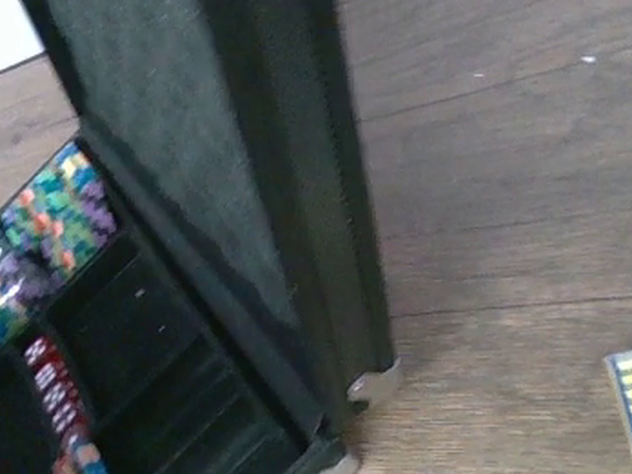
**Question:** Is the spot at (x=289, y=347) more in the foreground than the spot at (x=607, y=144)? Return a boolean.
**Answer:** True

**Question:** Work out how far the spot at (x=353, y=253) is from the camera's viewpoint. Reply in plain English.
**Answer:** 20.8 cm.

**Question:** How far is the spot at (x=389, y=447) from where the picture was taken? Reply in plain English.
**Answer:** Estimated at 28.2 cm.

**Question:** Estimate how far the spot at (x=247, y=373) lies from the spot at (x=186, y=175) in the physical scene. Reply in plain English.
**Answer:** It's about 9.3 cm.

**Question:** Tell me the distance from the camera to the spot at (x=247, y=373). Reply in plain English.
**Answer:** Roughly 31.0 cm from the viewpoint.

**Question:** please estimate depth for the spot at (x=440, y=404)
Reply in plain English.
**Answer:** The depth is 28.2 cm.

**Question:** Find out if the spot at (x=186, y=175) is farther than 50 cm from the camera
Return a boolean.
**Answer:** False

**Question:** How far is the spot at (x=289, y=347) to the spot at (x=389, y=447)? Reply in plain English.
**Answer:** ~6.5 cm

